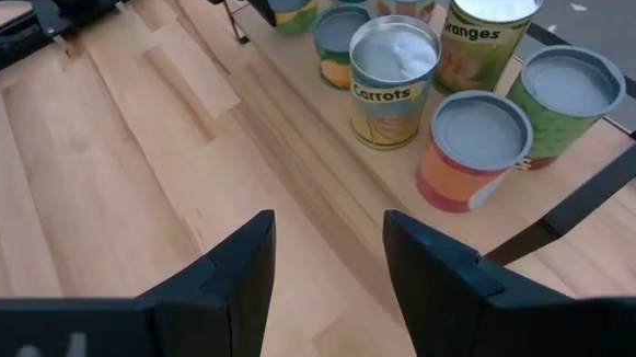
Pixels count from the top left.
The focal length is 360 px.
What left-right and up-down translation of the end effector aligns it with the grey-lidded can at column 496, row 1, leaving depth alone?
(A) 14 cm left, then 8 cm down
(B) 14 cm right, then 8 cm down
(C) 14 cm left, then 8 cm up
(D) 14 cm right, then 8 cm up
(D)

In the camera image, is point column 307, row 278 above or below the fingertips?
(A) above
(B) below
(B)

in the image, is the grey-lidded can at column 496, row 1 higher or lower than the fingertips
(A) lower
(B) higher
(B)

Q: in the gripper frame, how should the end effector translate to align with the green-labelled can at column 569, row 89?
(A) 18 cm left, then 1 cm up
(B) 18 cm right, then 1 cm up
(B)

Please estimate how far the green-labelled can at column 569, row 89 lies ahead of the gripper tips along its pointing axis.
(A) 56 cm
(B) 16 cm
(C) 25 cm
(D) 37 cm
(B)

